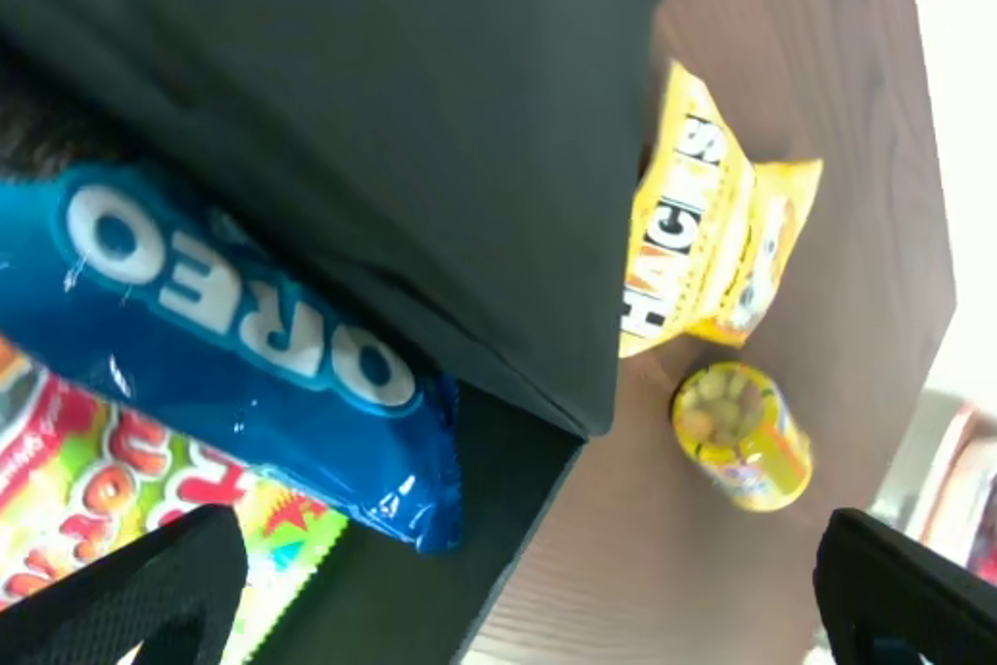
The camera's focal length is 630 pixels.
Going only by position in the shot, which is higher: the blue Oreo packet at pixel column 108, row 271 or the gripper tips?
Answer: The blue Oreo packet at pixel column 108, row 271
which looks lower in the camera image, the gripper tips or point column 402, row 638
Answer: Point column 402, row 638
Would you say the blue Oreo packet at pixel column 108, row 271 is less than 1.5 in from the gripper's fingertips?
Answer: No
